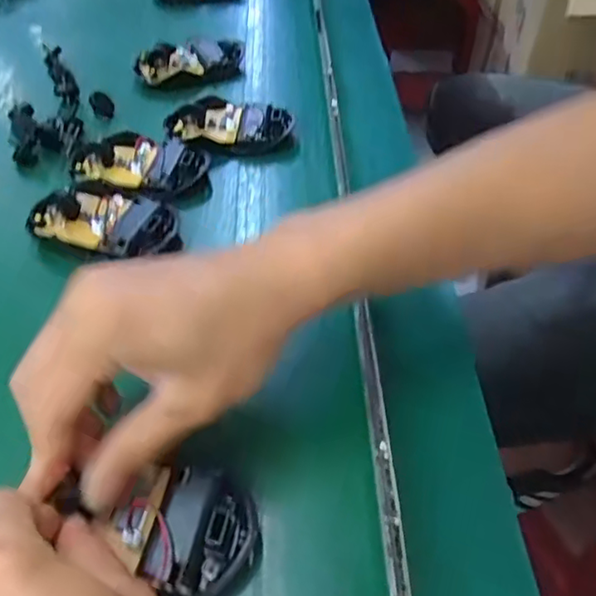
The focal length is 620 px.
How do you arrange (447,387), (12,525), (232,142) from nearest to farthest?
(12,525) < (447,387) < (232,142)

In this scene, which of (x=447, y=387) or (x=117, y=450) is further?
(x=447, y=387)

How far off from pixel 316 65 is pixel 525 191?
0.332m

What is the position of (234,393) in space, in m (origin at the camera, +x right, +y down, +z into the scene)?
(-0.025, 0.037, 0.240)

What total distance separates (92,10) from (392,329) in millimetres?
651

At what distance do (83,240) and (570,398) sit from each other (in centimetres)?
40.6

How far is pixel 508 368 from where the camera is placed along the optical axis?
513 millimetres

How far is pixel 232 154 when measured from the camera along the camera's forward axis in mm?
445

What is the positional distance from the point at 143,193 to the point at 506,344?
0.308m

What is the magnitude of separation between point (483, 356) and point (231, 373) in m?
0.329

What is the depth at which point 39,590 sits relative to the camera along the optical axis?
0.549 ft

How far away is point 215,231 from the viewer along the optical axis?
414 millimetres

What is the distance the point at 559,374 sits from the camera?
510 millimetres

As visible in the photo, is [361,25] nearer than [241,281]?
No

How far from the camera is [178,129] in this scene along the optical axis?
18.02 inches

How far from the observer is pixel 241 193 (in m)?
0.435

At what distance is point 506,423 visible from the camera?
1.768 feet

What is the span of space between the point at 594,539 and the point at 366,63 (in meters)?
0.664

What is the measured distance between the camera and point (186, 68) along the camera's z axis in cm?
53.1

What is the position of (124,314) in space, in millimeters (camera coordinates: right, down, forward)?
(-63, 6, 224)

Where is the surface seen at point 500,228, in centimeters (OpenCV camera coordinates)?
(9.4, -3.2, 28.5)

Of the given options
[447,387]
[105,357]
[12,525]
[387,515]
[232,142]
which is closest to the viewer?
[12,525]
